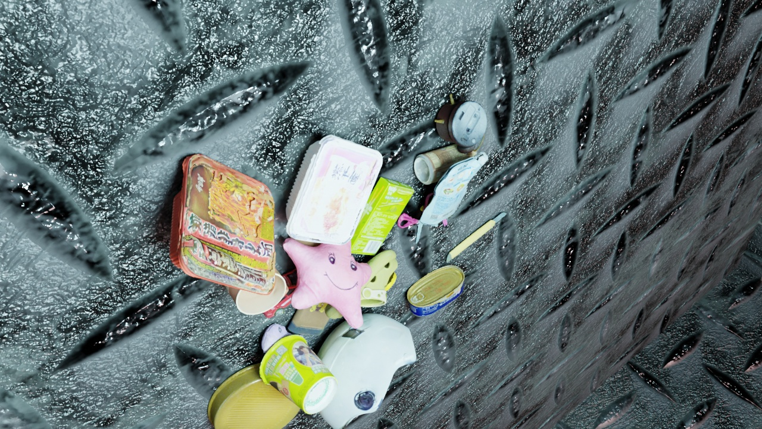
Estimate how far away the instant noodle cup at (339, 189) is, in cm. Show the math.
Opposite edges: (350, 140), (311, 241)
True span: about 17.7 cm
Apparent span = sqrt((350 - 311)^2 + (241 - 140)^2) = 108 px
Focal length: about 550 px
Distance = focal length * true span / apparent span = 550 * 17.7 / 108 = 90.1 cm
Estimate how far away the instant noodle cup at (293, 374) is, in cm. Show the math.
Opposite edges: (268, 348), (333, 397)
True span: about 15.2 cm
Apparent span = sqrt((333 - 268)^2 + (397 - 348)^2) = 81 px
Distance = focal length * true span / apparent span = 550 * 15.2 / 81 = 103.2 cm
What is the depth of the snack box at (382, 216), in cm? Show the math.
Opposite edges: (398, 181), (358, 254)
True span: about 15.8 cm
Apparent span = sqrt((398 - 358)^2 + (254 - 181)^2) = 83 px
Distance = focal length * true span / apparent span = 550 * 15.8 / 83 = 104.7 cm
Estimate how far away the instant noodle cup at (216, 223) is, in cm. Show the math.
Opposite edges: (220, 163), (221, 285)
True span: about 17.4 cm
Apparent span = sqrt((221 - 220)^2 + (285 - 163)^2) = 122 px
Distance = focal length * true span / apparent span = 550 * 17.4 / 122 = 78.4 cm
